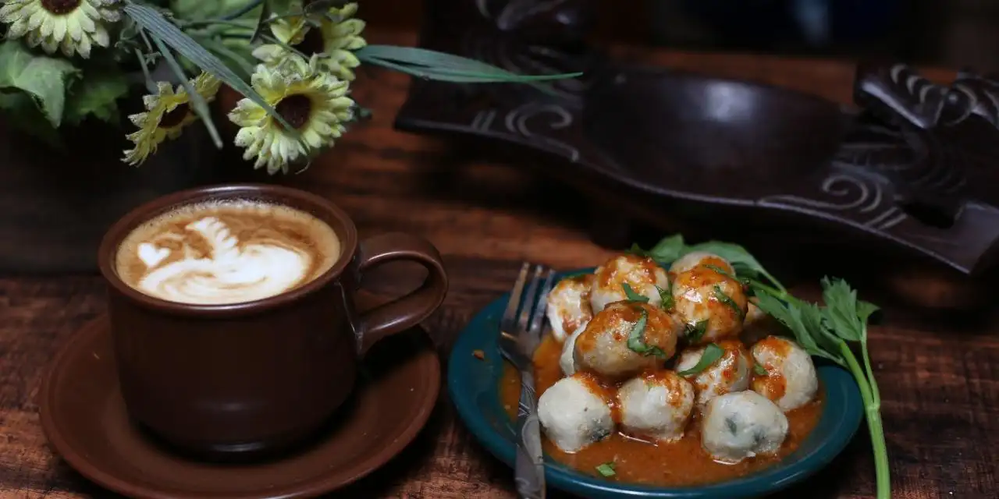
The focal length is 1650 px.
(1) What width must the gripper clear to close on the mug handle @ (405,303)? Report lengths in cm. Roughly is fine.
Solution: 3
(2) What is the direct line distance between the mug handle @ (405,303) and the brown ceramic mug @ (257,341)? Report lengths in cm. Roughly is fine.
Solution: 7
(3) Which is the more distant of the brown ceramic mug and the green leaf @ (445,65)?
Solution: green leaf
(4) The mug handle @ (405,303) is how far from the camera? Report lengths in cm. Roughly is fine.
Solution: 56
